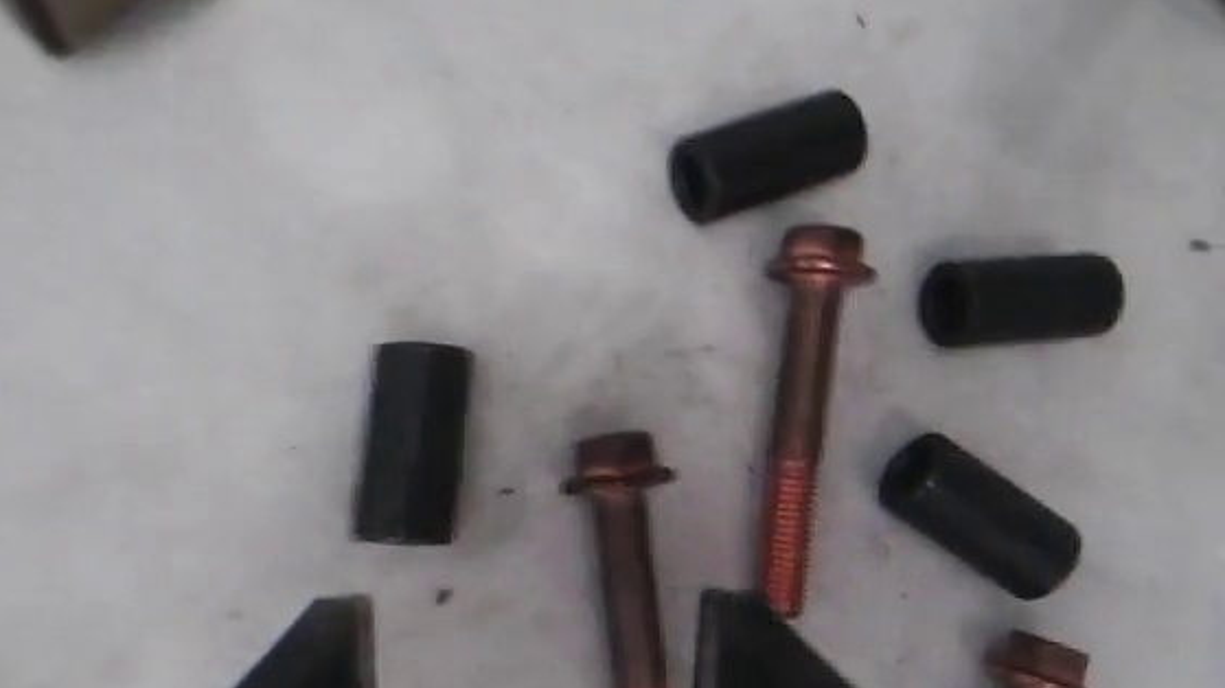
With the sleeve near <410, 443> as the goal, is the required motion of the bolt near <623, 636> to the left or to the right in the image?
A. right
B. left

B

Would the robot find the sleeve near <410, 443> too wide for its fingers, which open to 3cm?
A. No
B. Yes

A

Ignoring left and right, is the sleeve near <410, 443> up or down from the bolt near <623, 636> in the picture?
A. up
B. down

A

